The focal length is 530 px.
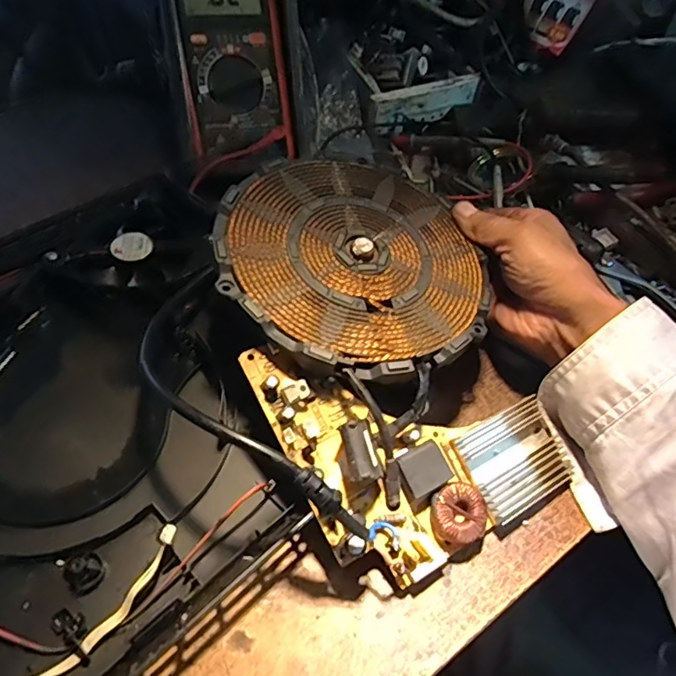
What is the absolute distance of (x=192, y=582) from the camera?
28.9cm

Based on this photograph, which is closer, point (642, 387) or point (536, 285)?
point (642, 387)

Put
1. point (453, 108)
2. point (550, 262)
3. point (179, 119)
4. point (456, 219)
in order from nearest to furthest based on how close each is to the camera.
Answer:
point (550, 262) < point (456, 219) < point (179, 119) < point (453, 108)

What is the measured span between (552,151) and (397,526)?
16.01 inches

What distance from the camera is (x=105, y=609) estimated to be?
28.4 centimetres

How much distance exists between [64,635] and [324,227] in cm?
27.5

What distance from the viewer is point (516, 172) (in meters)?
0.540

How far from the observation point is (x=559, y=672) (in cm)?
48.9

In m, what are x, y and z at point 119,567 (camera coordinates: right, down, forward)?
(-0.120, 0.127, 0.299)

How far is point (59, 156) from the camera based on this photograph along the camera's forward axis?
561mm

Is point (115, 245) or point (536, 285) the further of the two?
point (115, 245)

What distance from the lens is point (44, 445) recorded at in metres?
0.343

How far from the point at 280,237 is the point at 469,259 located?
13.3 cm

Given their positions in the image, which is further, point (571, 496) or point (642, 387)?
point (571, 496)

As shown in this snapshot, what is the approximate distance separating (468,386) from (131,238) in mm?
274

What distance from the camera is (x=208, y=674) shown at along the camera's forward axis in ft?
0.894

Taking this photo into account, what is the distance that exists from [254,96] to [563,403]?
14.33 inches

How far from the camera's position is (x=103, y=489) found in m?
0.324

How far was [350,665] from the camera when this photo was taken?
10.90 inches

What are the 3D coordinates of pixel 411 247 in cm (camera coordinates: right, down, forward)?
(5.2, -6.2, 37.2)

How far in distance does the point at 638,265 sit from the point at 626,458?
0.233 m

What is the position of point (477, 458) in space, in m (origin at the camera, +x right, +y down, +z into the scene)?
(0.089, 0.077, 0.329)

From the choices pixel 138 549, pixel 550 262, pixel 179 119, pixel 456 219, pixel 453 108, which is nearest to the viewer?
pixel 138 549
